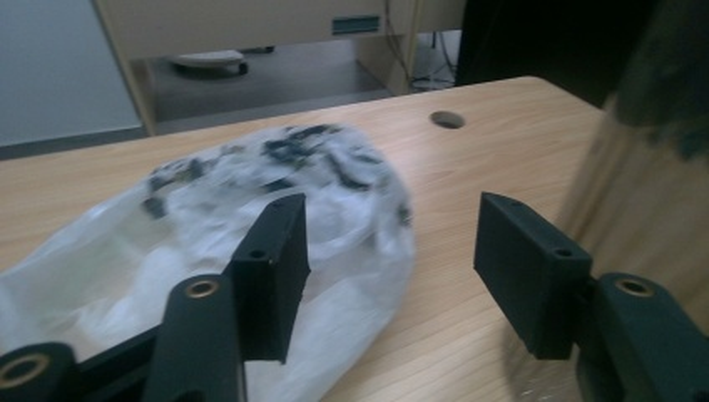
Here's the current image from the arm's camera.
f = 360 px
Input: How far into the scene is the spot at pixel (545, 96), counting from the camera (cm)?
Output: 58.1 centimeters
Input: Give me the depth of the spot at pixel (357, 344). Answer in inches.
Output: 8.5 inches
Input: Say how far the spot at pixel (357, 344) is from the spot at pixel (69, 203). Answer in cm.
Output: 32.2 centimeters
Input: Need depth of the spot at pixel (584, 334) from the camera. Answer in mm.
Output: 68 millimeters
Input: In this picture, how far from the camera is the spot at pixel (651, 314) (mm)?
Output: 56 millimeters
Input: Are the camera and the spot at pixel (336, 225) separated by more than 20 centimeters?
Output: yes
